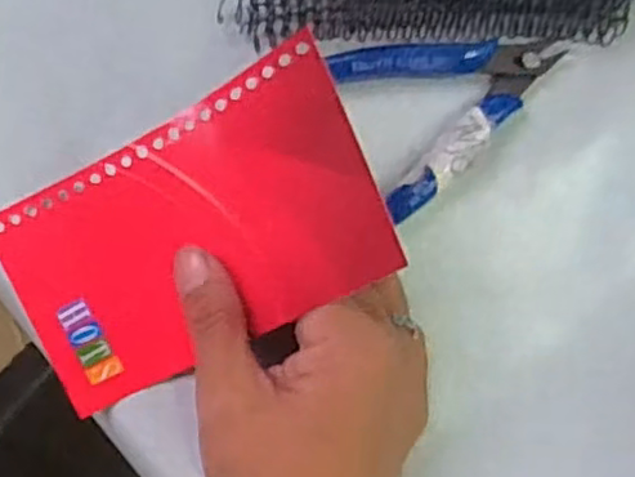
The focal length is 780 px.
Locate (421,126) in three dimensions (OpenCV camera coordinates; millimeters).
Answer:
(37, -42, 334)

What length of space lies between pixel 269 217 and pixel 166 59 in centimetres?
8.1

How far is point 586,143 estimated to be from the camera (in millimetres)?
364

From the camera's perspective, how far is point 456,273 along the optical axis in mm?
333

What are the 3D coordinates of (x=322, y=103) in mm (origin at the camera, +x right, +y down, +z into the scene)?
(-1, -40, 251)

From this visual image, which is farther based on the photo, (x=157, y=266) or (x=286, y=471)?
(x=157, y=266)

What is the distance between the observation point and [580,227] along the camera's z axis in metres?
0.358

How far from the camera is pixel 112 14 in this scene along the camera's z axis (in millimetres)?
293

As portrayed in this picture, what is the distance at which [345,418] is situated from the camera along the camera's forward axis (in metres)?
0.243

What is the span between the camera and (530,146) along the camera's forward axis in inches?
13.88

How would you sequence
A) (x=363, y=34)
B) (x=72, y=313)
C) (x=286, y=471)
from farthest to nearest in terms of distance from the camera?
(x=363, y=34) → (x=72, y=313) → (x=286, y=471)

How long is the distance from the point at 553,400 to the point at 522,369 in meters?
0.019

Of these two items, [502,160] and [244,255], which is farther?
[502,160]

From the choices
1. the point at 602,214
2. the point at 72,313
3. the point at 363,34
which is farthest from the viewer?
the point at 602,214

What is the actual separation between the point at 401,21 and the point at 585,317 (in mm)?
141

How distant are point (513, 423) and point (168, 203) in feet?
0.543

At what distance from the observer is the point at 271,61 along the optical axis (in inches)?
10.12

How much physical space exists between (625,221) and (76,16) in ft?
0.789

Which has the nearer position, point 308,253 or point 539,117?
point 308,253

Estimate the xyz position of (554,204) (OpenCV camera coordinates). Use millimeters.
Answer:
(90, -11, 354)

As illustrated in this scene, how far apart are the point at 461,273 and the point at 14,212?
0.582 ft

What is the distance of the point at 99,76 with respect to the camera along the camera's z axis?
11.25 inches

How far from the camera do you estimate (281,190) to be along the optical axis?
0.853ft
